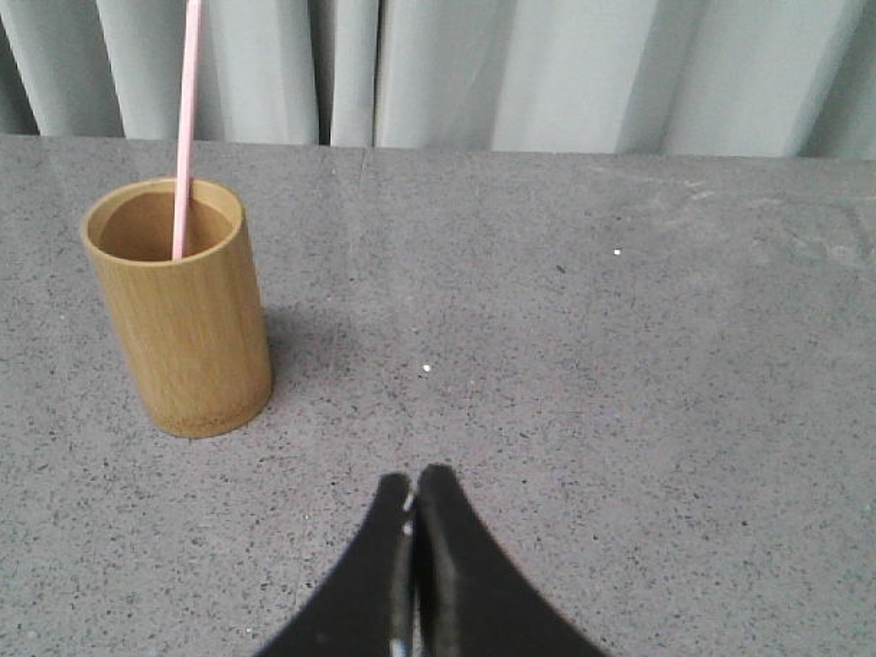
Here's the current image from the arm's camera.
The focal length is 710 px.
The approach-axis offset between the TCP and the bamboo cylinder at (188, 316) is 23.3 centimeters.
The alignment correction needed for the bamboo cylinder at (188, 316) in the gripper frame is 11.5 centimeters left and 4.7 centimeters down.
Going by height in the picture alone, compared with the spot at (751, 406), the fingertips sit lower.
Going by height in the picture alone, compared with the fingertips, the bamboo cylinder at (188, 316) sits higher.
